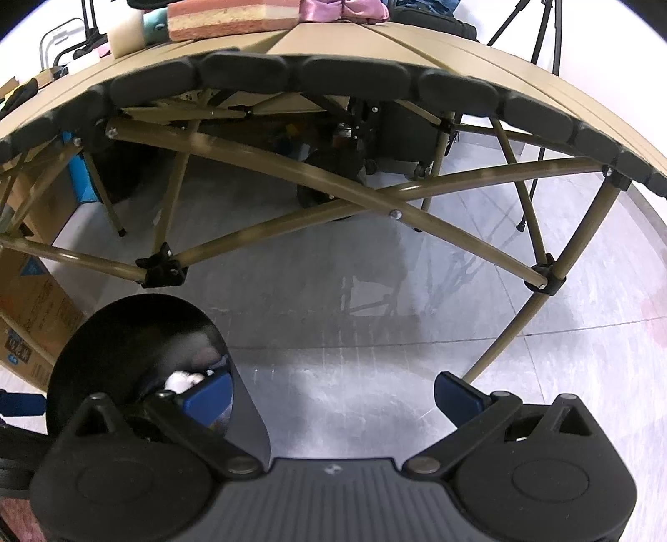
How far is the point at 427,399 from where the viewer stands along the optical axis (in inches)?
20.63

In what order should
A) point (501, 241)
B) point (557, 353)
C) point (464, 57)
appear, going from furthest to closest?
point (501, 241) > point (557, 353) > point (464, 57)

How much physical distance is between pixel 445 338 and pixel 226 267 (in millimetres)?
501

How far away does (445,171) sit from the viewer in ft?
3.261

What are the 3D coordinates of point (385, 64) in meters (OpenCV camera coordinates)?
(0.014, -0.064, 0.065)

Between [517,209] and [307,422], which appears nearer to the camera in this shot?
[307,422]

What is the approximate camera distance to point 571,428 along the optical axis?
68 mm

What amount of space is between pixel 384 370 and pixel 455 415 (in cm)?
45.5

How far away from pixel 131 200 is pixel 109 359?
78.5 centimetres

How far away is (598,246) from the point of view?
33.66 inches

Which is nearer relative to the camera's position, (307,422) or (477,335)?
(307,422)

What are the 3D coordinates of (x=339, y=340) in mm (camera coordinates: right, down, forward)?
(9, 75, 588)

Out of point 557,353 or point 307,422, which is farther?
point 557,353

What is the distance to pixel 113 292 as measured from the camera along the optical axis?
0.618 metres

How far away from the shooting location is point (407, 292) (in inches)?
26.10

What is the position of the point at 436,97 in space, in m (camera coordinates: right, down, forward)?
(0.029, -0.058, 0.071)

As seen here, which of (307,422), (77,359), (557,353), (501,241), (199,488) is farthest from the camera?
(501,241)

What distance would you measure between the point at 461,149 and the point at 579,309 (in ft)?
2.764

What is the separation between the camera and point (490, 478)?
47 millimetres

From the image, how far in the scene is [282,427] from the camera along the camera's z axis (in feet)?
1.584

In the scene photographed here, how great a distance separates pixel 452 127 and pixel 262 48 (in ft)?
1.837

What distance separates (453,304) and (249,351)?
440mm

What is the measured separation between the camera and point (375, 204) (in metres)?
0.200
